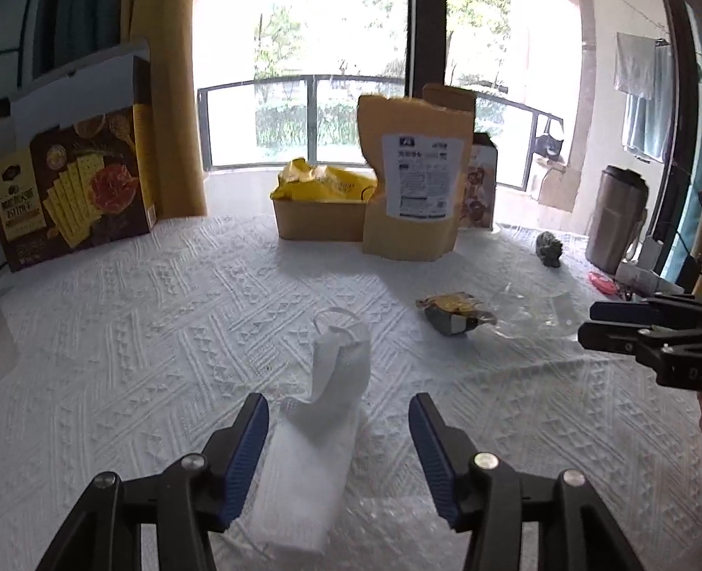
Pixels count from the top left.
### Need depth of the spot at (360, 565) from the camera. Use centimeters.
10.5

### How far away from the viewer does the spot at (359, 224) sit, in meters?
0.389

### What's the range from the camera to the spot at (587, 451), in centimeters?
15.0

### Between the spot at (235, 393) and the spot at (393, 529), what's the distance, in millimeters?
134

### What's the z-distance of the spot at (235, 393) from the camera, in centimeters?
19.5

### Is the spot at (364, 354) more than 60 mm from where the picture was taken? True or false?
True.

